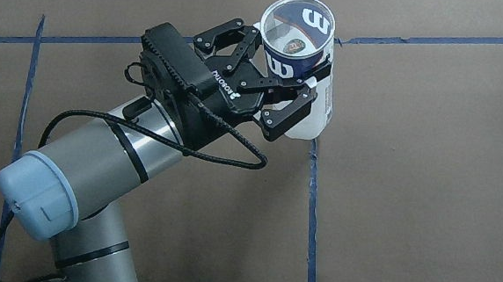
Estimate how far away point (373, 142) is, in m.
0.84
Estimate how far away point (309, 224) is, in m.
0.80
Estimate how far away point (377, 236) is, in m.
0.80
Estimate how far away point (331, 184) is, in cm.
82.2
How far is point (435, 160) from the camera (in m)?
0.83
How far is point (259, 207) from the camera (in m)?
0.81
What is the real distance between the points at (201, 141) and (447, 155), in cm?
37.0
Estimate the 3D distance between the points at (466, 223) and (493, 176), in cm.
7.6
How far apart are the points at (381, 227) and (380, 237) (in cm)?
1.4
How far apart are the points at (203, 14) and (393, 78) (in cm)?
29.6
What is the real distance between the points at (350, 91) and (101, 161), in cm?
40.5
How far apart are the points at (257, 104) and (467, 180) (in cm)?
34.3
